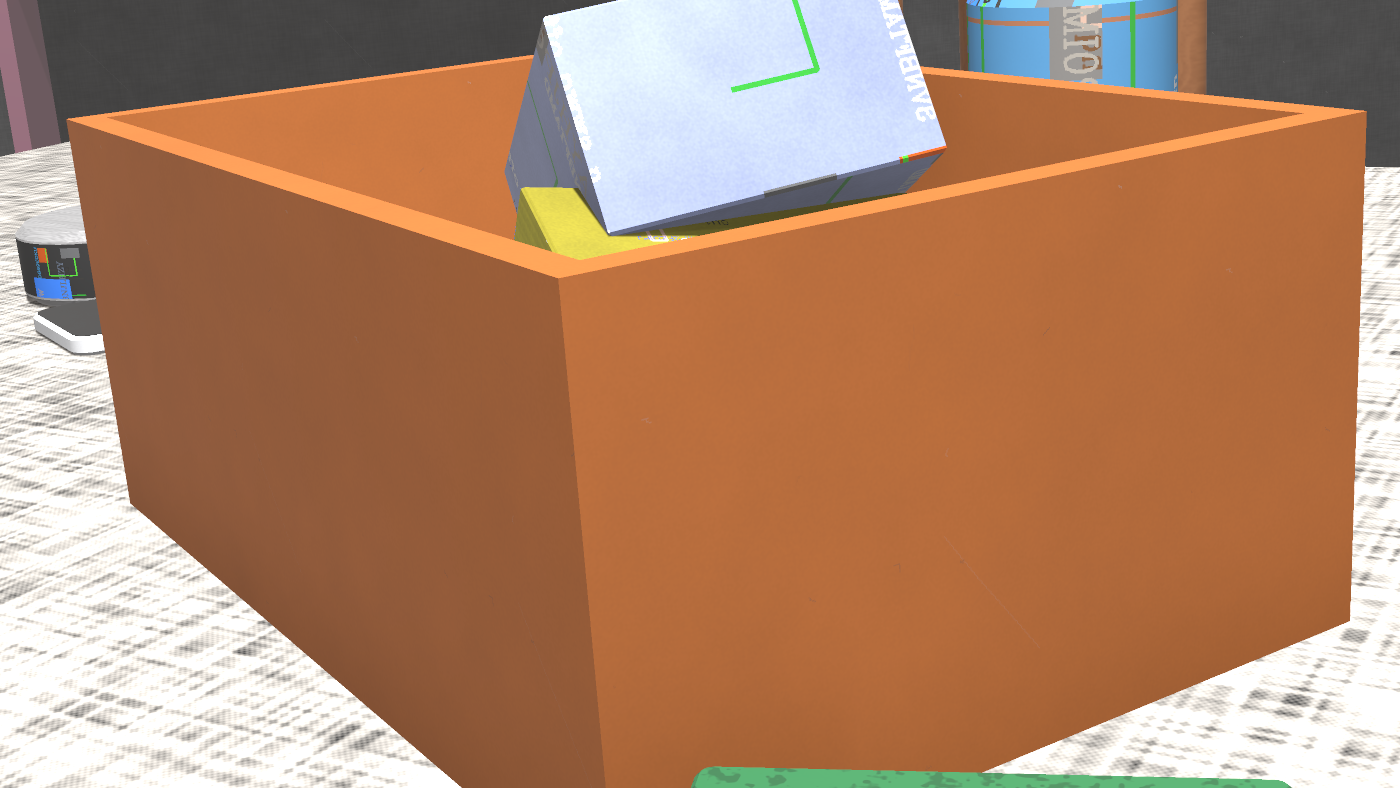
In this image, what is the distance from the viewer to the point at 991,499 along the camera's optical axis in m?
0.370

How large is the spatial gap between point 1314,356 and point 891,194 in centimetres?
10.8

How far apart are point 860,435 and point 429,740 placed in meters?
0.124

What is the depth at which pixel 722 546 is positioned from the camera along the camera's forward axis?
33.6 centimetres

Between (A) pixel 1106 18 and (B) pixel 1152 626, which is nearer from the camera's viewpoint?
(B) pixel 1152 626

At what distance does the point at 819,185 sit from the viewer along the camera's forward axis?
42.9 cm

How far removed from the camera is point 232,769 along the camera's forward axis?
16.09 inches

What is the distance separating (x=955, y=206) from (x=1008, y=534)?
2.72 inches

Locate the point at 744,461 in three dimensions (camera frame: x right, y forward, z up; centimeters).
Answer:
(0.8, 33.5, -1.2)

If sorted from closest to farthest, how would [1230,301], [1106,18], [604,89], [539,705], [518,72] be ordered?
[539,705] → [1230,301] → [604,89] → [518,72] → [1106,18]

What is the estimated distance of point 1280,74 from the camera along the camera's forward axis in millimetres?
3112

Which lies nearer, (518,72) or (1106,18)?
(518,72)

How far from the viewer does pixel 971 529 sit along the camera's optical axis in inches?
14.51

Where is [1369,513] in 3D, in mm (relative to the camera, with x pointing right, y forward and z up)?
(180, 505, -32)

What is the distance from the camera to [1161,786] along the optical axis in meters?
0.308

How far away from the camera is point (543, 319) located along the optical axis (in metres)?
0.314

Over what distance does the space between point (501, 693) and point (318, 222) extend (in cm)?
10.7
